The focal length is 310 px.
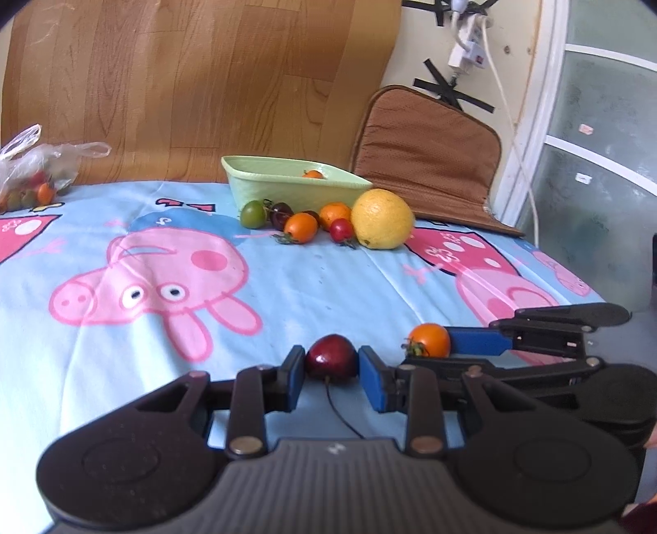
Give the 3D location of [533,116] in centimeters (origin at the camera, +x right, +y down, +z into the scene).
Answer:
(49.5, -41.6, 56.6)

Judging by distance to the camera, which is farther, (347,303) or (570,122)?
(570,122)

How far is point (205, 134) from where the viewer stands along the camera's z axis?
44.5 cm

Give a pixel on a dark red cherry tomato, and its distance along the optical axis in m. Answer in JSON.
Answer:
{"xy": [331, 358], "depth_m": 0.144}

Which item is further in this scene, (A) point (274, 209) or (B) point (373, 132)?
(B) point (373, 132)

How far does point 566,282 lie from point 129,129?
2.532ft

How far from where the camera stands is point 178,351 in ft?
0.492

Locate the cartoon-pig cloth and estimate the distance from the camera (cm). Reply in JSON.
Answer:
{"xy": [123, 369], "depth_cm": 12.8}

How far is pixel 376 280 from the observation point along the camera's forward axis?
0.869 feet

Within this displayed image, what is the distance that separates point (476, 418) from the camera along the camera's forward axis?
0.227 ft

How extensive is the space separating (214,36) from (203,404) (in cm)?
52.6

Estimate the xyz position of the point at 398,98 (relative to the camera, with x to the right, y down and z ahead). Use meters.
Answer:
(0.118, -0.349, 0.498)

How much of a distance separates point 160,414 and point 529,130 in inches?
33.69

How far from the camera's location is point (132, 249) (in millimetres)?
222

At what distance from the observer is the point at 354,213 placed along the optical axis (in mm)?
305

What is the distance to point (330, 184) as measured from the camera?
322 mm

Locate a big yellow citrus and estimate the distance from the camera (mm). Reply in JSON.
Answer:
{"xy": [382, 219], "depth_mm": 289}

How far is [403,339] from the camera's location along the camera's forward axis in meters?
0.204

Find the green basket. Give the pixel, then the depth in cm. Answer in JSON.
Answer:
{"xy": [263, 184], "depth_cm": 29.7}

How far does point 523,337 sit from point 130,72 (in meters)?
0.622

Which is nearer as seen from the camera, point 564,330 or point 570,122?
point 564,330
